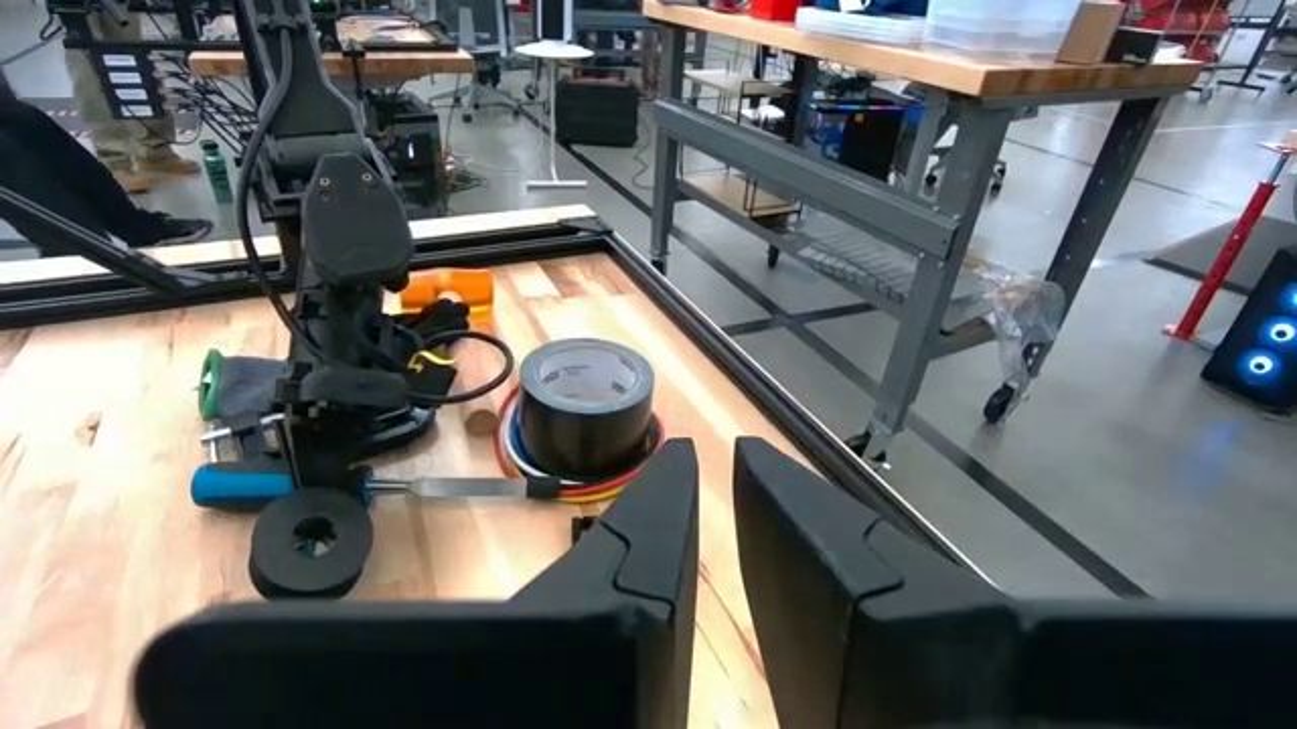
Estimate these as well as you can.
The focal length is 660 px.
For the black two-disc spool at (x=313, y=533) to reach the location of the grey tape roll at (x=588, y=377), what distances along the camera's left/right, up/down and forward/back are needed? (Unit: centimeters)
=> right: 17.4, up: 10.1, forward: 9.6
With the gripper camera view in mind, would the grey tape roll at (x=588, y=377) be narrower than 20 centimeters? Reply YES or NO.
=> YES
